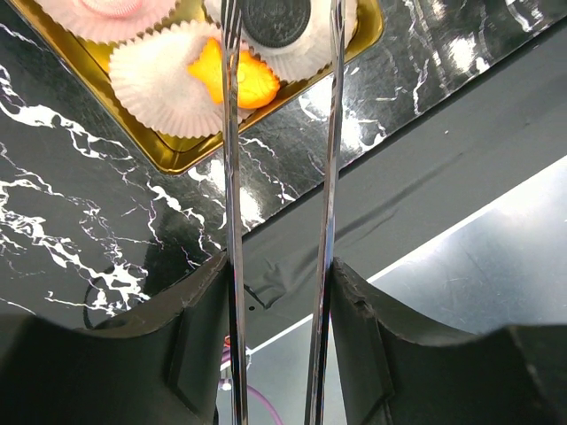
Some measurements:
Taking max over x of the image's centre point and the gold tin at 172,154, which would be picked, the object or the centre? The centre
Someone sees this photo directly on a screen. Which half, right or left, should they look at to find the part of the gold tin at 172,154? Left
